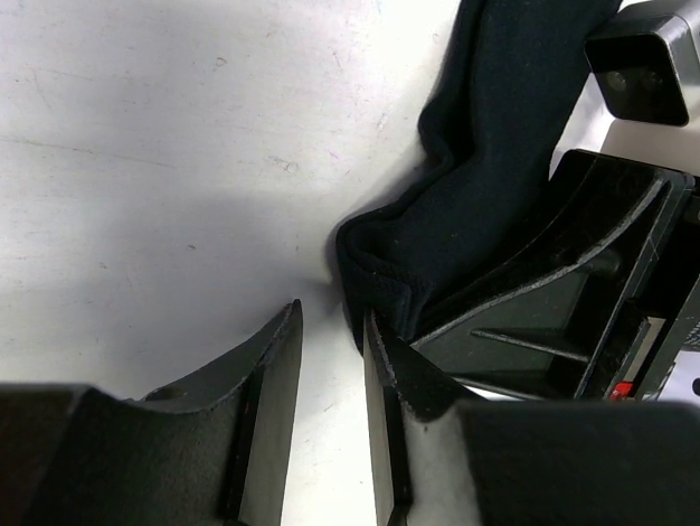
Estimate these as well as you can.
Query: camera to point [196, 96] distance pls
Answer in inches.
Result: About 4.2 inches.
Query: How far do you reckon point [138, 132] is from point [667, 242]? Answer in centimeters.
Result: About 17.9 centimeters.
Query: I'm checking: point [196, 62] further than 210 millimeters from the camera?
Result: No.
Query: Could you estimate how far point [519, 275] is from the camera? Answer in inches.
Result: About 6.7 inches.
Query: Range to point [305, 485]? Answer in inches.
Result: About 7.9 inches.
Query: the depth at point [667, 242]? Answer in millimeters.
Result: About 161 millimeters.
